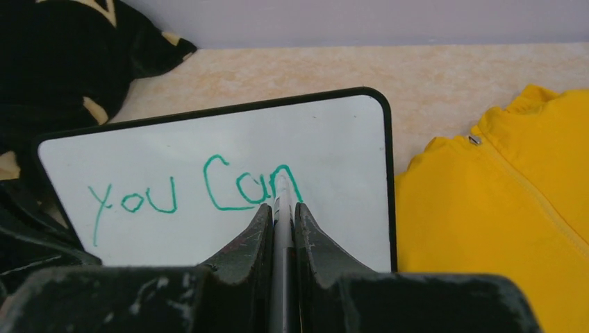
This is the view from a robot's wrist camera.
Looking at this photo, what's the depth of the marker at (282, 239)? 11.4 cm.
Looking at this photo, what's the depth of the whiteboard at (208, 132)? 23.2 cm.
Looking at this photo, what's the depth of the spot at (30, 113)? 41.8 cm.
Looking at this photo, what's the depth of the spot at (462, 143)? 35.5 cm.
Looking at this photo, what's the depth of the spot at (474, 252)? 28.5 cm.
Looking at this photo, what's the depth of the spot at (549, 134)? 31.9 cm.
